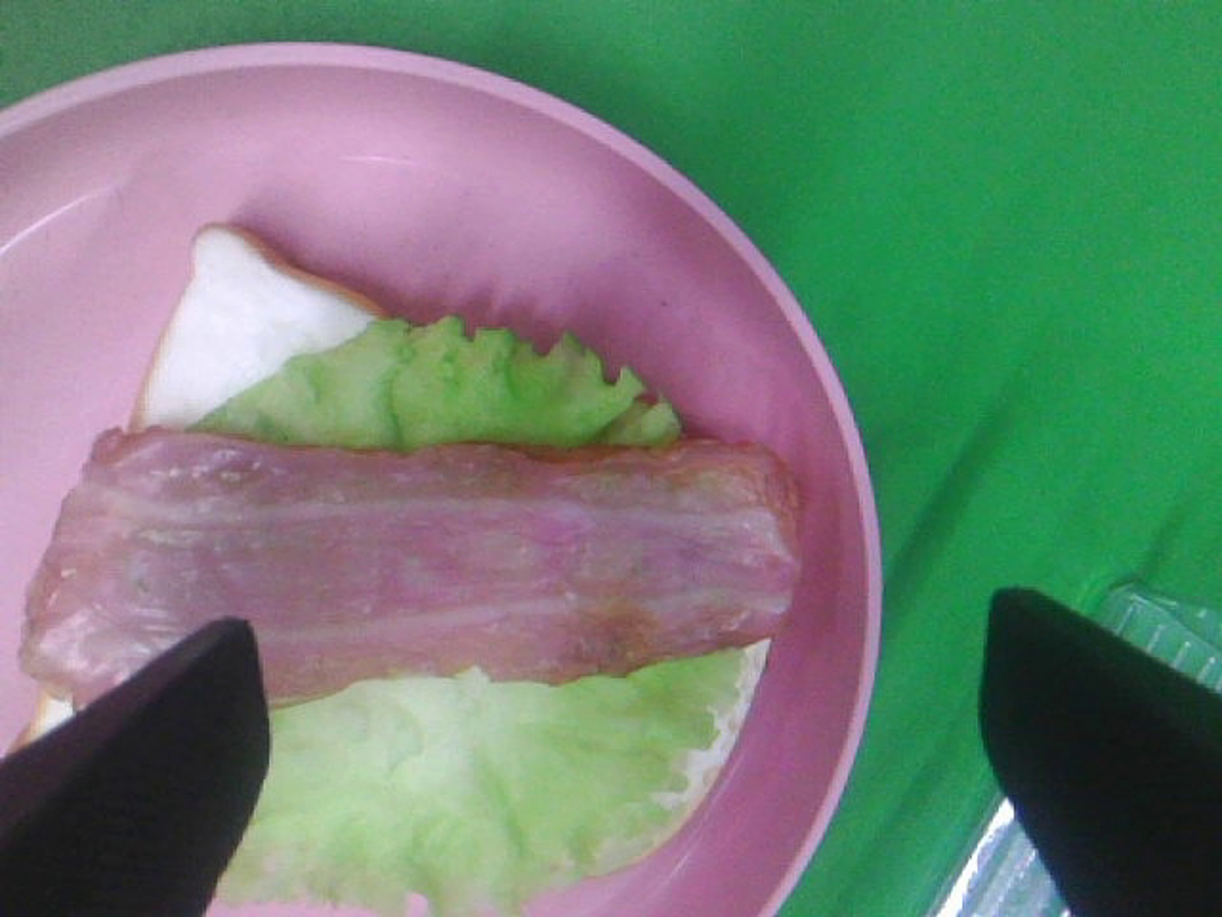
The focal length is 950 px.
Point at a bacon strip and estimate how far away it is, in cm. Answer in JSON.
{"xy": [537, 564], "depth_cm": 17.1}
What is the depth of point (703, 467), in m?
0.186
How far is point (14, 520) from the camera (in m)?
0.171
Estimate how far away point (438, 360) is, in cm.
17.0
